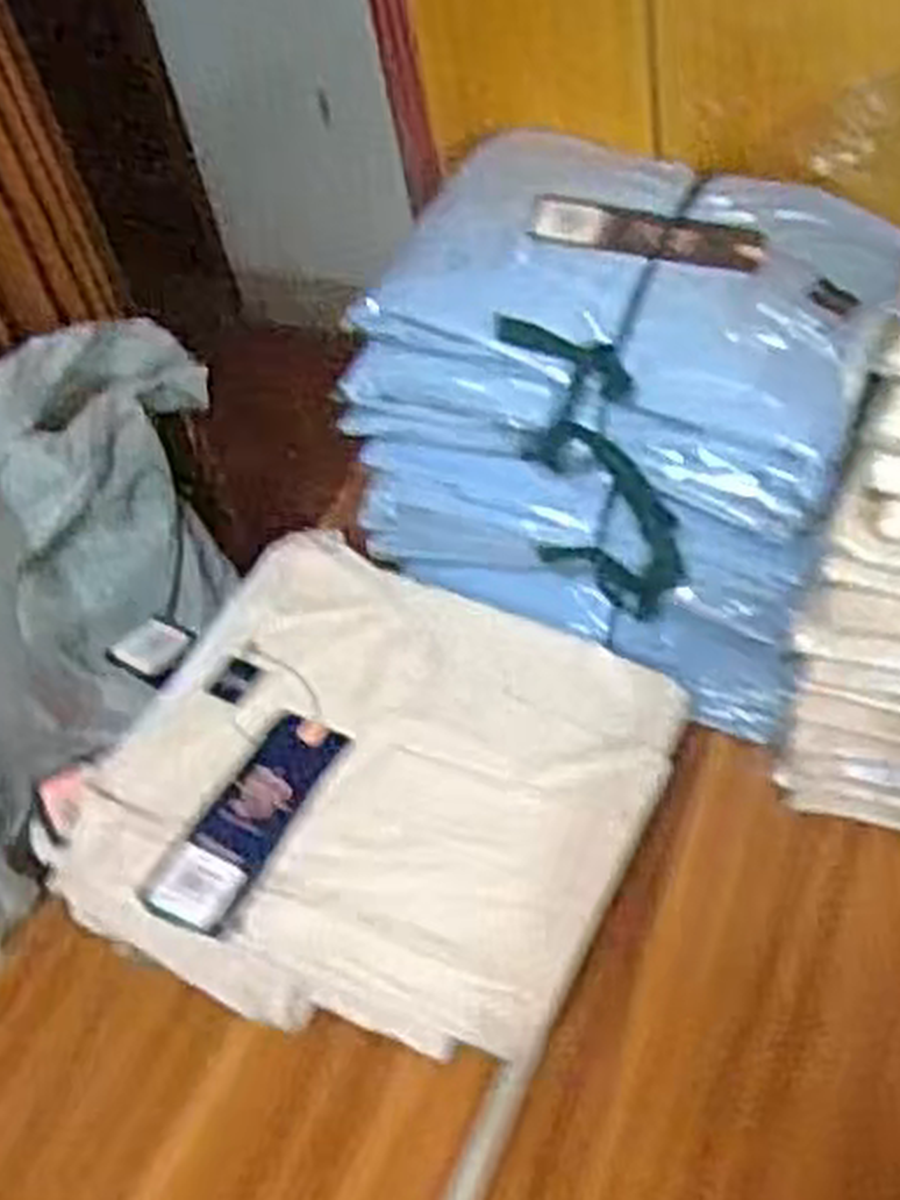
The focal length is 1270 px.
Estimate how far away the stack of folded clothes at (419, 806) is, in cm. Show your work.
Edge pixels: (94, 760), (577, 971)
Real size: about 28.2 cm
Size in the image = sqrt((577 - 94)^2 + (971 - 760)^2) = 527 px
Depth = focal length * real size / size in the image = 1270 * 28.2 / 527 = 68.0 cm
